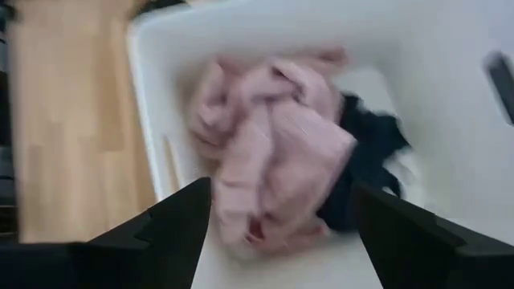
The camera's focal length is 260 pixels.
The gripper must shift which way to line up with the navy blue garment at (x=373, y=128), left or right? Right
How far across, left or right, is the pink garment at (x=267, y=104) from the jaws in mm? Left: 1 mm
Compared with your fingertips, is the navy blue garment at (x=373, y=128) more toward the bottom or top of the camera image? Top
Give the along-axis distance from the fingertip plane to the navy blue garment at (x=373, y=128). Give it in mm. 262 mm
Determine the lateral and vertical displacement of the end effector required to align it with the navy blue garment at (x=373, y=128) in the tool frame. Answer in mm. Right: 155 mm / down: 52 mm
